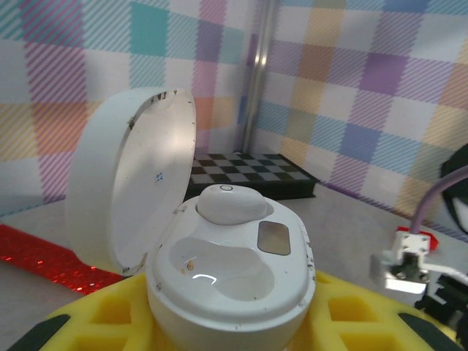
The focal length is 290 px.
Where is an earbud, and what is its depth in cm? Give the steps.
Pixel: (224, 205)
Endpoints: (197, 205), (266, 205)
Apparent size = 266 - 197 = 69 px
True size ≈ 2.0 cm
Distance = focal length · true size / apparent size = 290 · 2.0 / 69 = 8.4 cm
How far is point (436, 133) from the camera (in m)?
0.65
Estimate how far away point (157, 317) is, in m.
0.06
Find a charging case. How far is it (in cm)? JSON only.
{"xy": [231, 287], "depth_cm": 6.0}
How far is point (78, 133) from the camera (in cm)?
50.4
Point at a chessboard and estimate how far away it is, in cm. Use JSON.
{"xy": [272, 175], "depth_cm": 65.8}
